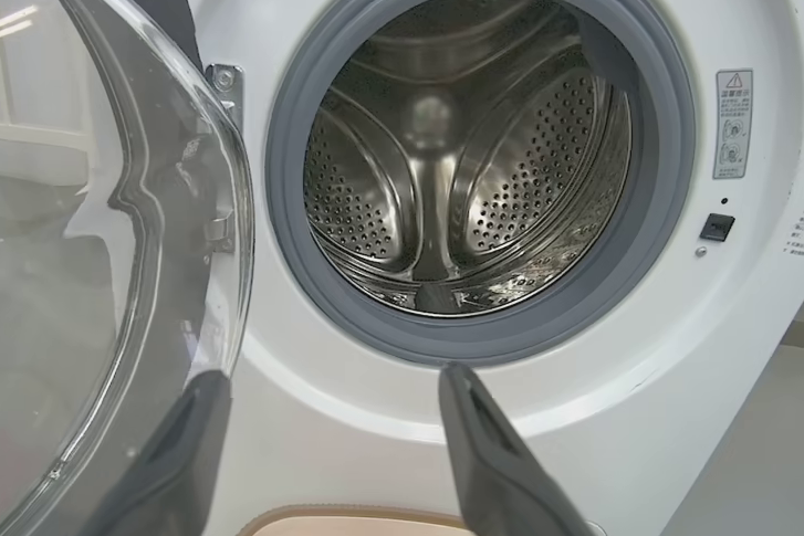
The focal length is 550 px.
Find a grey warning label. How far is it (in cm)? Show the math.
Position in the image: (731, 81)
Opposite edges: (731, 177), (735, 69)
Size in pixels = sqrt((735 - 731)^2 + (177 - 69)^2) = 108 px
Actual size ≈ 7.8 cm
Depth = focal length * actual size / size in pixels = 550 * 7.8 / 108 = 39.7 cm
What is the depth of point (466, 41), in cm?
62.8
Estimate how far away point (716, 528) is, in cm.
73.8
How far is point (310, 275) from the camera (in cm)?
44.5
